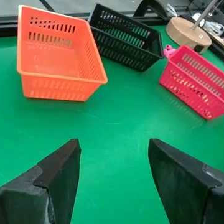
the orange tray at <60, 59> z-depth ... 35.3 centimeters
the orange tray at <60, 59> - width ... 11.6 centimeters
